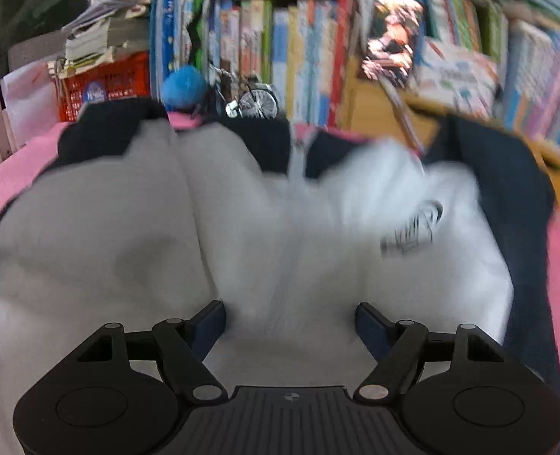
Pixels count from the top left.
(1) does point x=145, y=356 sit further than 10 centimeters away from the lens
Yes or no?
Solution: No
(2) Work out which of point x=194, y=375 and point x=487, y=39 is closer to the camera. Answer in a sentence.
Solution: It's point x=194, y=375.
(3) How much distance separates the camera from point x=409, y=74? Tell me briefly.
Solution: Close to 35 centimeters.
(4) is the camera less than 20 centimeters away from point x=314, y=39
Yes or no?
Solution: No
